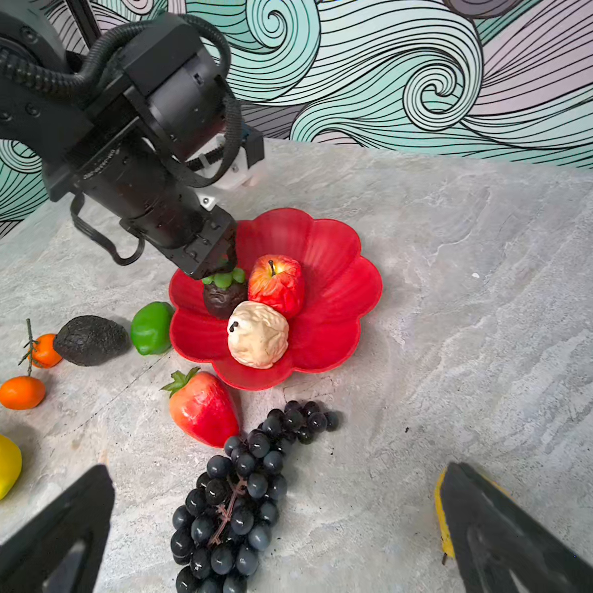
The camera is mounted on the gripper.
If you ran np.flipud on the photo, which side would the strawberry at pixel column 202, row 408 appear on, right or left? left
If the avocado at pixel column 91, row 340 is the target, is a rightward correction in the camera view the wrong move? yes
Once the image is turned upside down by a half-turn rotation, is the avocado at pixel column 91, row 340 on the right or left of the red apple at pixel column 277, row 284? right
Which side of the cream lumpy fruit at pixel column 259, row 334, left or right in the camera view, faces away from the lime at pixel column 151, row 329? right
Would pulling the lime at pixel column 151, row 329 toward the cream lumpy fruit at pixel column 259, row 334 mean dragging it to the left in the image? no
